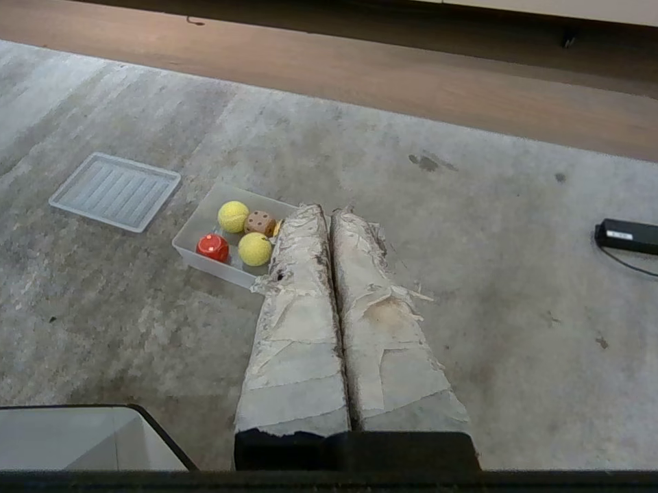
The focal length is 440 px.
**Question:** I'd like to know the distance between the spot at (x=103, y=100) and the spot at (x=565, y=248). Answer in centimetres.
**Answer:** Straight line: 123.7 centimetres.

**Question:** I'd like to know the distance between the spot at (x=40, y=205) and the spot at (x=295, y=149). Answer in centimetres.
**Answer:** Straight line: 62.3 centimetres.

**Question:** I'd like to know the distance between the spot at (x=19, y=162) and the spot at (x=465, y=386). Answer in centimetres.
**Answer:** Straight line: 116.8 centimetres.

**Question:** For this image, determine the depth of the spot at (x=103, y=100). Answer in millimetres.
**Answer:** The spot at (x=103, y=100) sits about 1220 millimetres away.

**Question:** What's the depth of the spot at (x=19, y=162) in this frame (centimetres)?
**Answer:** That's 106.9 centimetres.

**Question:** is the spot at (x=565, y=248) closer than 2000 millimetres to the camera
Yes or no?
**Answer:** yes

